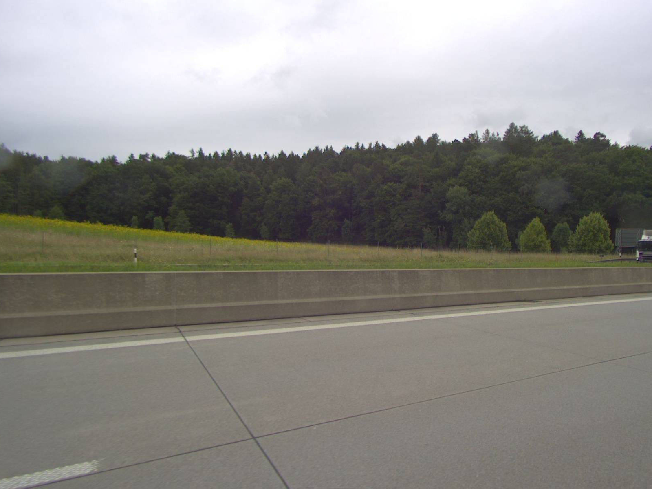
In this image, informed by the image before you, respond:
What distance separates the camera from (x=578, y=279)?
45.3 feet

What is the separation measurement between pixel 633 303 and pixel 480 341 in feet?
25.1

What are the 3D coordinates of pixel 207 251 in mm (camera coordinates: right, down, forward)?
(-8724, 470, 30038)

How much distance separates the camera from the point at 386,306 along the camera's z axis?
9848 mm

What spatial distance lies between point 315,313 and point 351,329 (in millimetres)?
1872

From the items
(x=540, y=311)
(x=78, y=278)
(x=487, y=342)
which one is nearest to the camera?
(x=487, y=342)

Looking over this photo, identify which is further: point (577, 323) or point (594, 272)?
point (594, 272)

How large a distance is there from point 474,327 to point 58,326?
23.8 ft

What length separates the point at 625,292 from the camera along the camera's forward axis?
44.4 ft

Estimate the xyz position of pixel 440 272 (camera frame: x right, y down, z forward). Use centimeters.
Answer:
(315, 75, 1084)

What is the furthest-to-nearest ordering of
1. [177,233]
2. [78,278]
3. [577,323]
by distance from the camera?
[177,233] → [577,323] → [78,278]

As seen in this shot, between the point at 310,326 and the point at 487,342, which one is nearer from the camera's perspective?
the point at 487,342

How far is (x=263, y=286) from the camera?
8.54m

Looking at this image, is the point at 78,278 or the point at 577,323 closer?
the point at 78,278

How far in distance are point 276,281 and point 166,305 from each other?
221 cm

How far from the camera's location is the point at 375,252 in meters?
36.5

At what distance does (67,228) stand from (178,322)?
39843mm

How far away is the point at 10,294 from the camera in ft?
21.7

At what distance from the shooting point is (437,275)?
423 inches

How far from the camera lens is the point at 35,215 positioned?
140 feet

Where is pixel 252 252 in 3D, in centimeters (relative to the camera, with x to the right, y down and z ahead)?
(-565, 60, 3118)

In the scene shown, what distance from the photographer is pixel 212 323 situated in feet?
24.7

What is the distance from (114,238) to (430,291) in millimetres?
32965
